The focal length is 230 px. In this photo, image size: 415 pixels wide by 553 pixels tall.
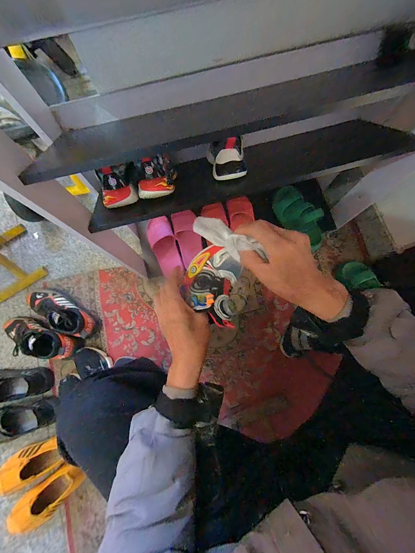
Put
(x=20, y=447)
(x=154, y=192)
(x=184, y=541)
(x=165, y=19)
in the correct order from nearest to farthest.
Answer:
1. (x=184, y=541)
2. (x=154, y=192)
3. (x=165, y=19)
4. (x=20, y=447)

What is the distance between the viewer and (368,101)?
537 millimetres

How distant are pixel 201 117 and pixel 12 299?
906mm

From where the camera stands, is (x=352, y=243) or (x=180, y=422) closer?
(x=180, y=422)

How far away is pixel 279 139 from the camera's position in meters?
0.749

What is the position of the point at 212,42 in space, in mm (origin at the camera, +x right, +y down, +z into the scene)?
(13, -654, 633)

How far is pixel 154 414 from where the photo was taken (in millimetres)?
309

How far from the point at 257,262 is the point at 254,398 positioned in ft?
2.031

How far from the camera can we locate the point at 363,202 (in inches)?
27.80

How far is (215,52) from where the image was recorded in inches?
25.35

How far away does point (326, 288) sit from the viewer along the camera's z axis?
0.288m

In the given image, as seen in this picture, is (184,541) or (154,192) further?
(154,192)

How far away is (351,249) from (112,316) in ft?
2.917

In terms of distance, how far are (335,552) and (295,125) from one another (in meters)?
0.873

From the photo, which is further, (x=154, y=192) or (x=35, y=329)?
(x=35, y=329)

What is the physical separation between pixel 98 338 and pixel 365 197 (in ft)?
3.223

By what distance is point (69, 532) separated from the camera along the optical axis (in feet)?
2.201

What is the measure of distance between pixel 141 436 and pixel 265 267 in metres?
0.263

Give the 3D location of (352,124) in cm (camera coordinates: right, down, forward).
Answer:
(38.5, -40.2, 59.8)

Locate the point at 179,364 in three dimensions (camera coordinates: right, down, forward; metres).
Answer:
(-0.039, 0.125, 0.322)

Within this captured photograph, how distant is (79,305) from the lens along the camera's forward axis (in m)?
0.806

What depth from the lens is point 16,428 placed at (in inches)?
26.92

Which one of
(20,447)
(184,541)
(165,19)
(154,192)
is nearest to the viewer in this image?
(184,541)
